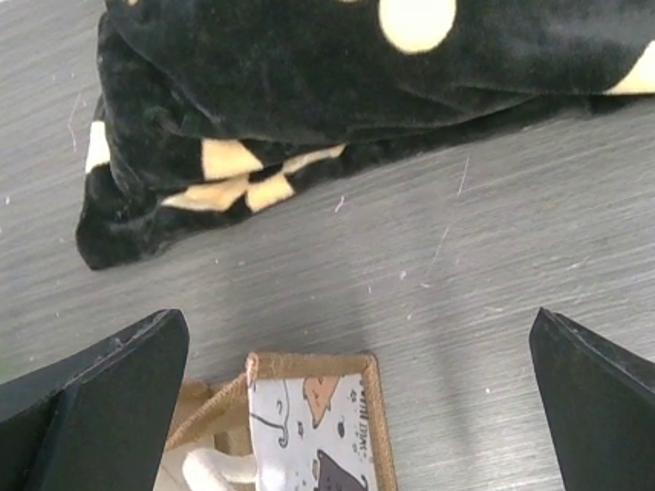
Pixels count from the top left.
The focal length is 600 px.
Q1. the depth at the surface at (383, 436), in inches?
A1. 15.7 in

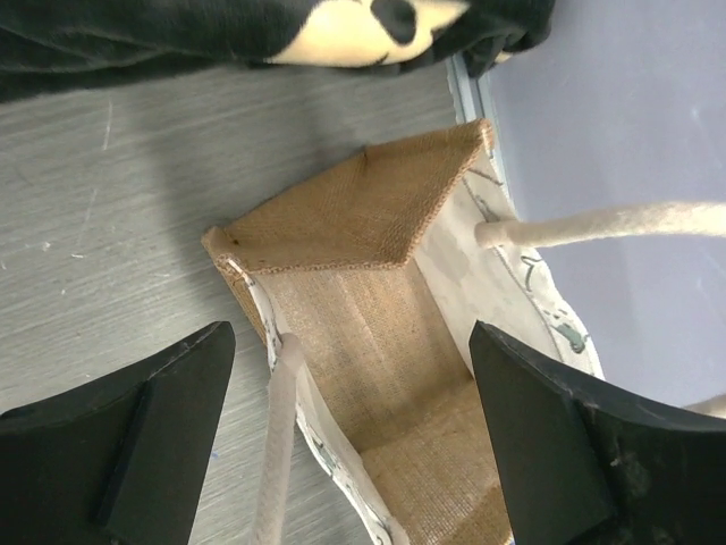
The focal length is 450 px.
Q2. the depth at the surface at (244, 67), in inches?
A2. 11.2 in

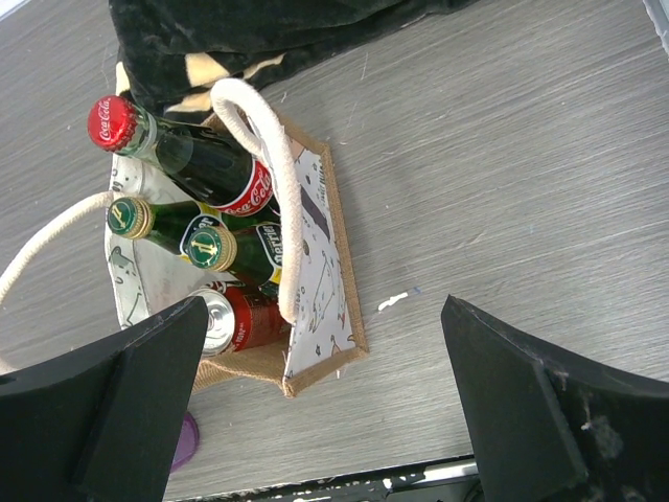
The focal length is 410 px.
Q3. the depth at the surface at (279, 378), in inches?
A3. 10.4 in

